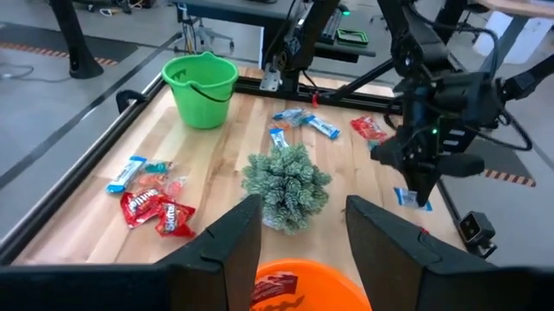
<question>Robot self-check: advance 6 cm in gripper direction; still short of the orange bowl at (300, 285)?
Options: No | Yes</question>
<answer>Yes</answer>
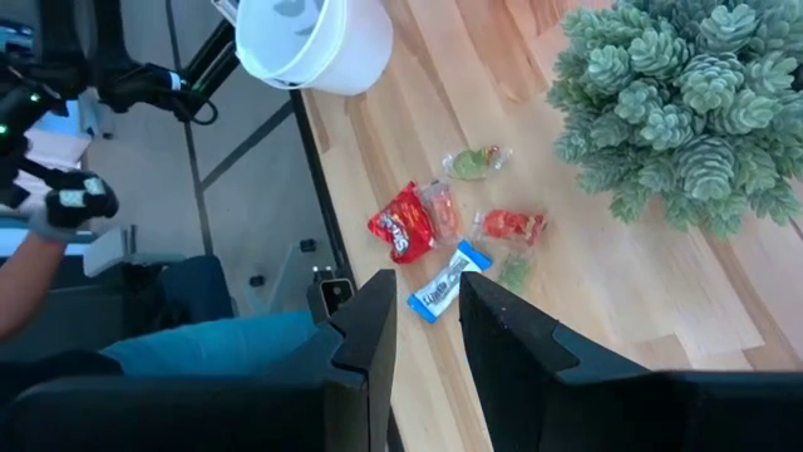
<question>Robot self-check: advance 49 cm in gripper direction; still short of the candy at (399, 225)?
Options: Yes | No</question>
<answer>No</answer>
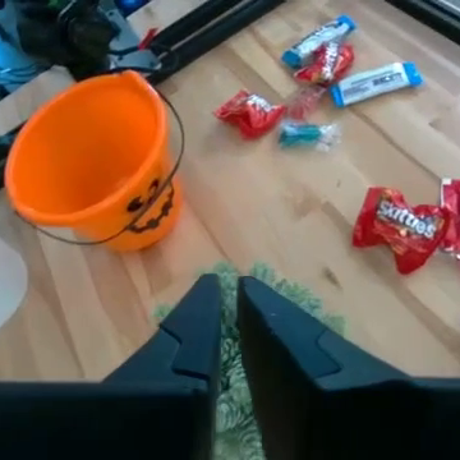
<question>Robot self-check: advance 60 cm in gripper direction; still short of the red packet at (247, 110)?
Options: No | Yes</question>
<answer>No</answer>
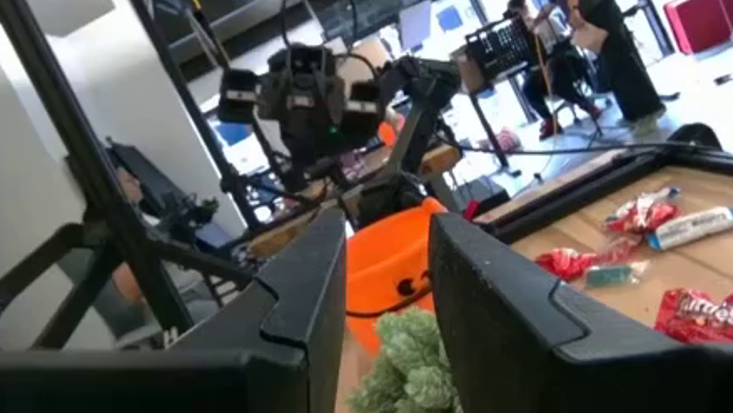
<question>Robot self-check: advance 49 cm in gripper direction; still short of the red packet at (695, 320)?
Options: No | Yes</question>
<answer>No</answer>
